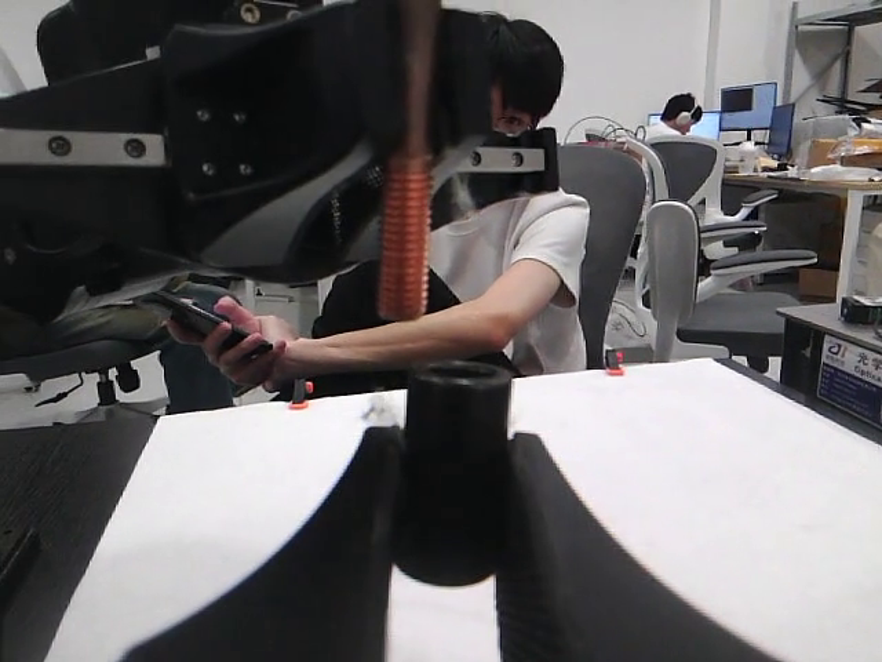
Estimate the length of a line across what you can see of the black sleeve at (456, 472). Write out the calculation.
True size ≈ 1.6 cm
Endpoints: (405, 468), (508, 477)
Size in pixels = √((508 − 405)² + (477 − 468)²) = 103 px
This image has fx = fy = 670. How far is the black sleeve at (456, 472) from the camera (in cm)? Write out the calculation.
Distance from the camera = focal length × true size / size in pixels = 670 × 1.6 / 103 = 10.4 cm
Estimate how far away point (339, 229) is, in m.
0.140
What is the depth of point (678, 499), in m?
0.479
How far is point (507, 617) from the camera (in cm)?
8.9
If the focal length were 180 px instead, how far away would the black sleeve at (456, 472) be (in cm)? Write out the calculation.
Distance from the camera = focal length × true size / size in pixels = 180 × 1.6 / 103 = 2.8 cm
